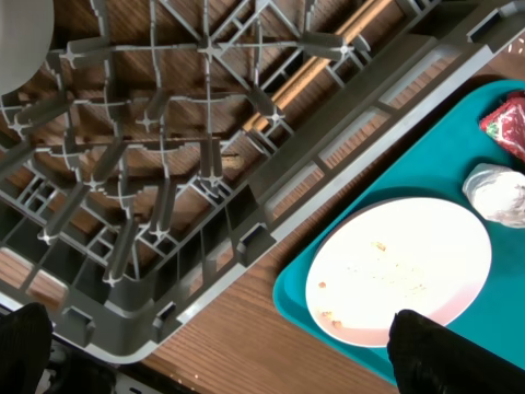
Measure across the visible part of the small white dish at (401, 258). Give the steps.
Actual size ≈ 18.4 cm
Edges: (307, 300), (488, 237)
Size in the image = sqrt((488 - 307)^2 + (300 - 237)^2) = 192 px
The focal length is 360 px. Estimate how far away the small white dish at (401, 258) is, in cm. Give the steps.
Depth = focal length * actual size / size in the image = 360 * 18.4 / 192 = 34.5 cm
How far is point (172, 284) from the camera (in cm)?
29.9
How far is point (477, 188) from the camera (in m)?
0.31
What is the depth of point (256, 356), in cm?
42.4
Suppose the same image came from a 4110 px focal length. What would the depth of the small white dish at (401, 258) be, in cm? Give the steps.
Depth = focal length * actual size / size in the image = 4110 * 18.4 / 192 = 393.9 cm
